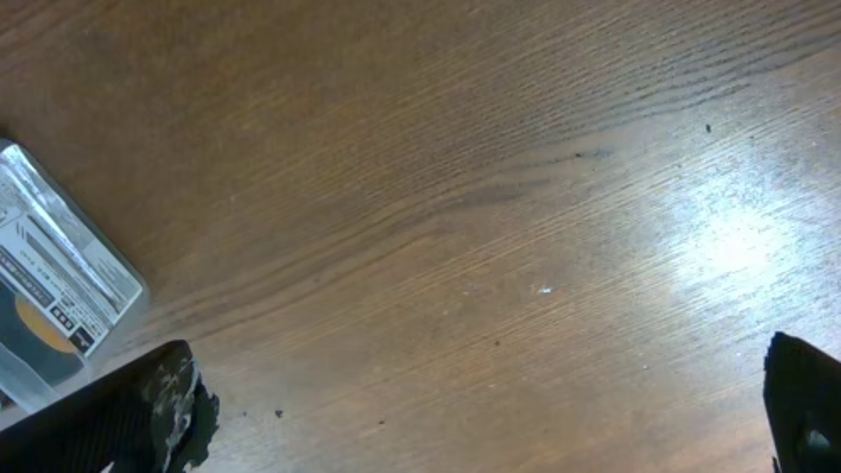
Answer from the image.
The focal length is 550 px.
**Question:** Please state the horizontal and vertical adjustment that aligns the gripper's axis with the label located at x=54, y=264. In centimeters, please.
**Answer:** 18.0 centimeters to the left; 6.5 centimeters down

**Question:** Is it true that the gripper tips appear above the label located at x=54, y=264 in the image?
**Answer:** No

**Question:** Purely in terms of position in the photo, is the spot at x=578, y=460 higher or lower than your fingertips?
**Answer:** Lower

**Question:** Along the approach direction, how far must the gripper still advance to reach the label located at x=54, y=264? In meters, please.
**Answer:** Roughly 0.127 meters

